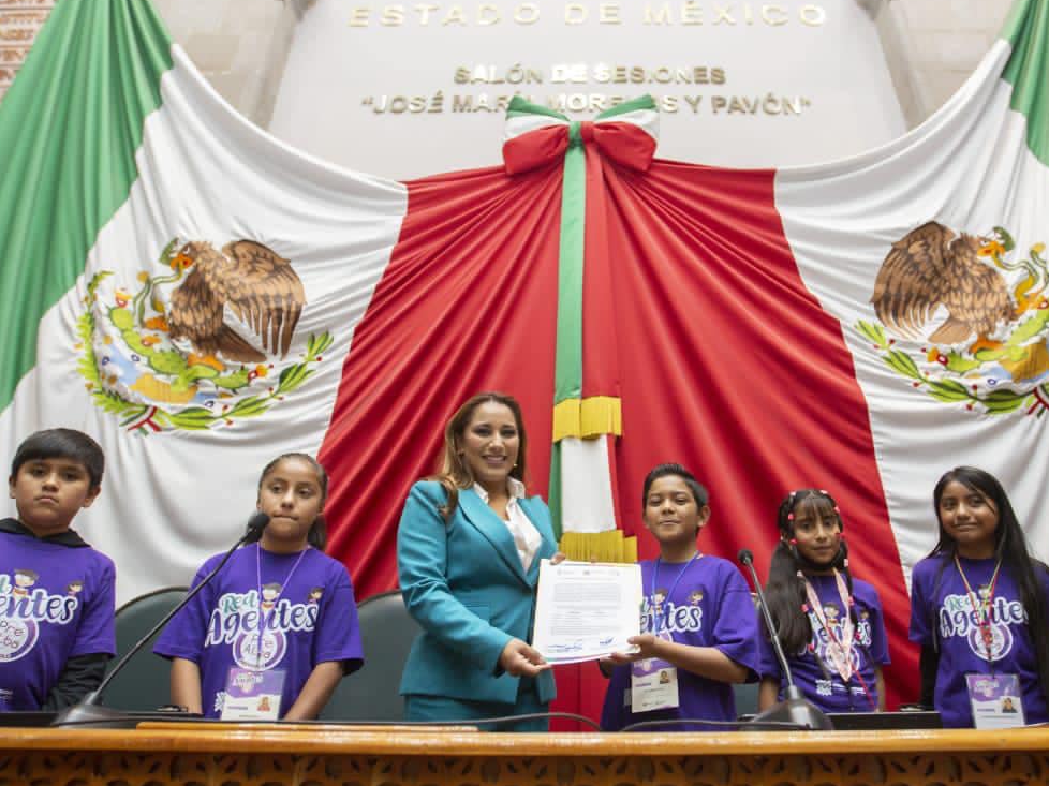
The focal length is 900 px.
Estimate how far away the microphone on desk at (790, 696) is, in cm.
120.4
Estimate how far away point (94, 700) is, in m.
1.177
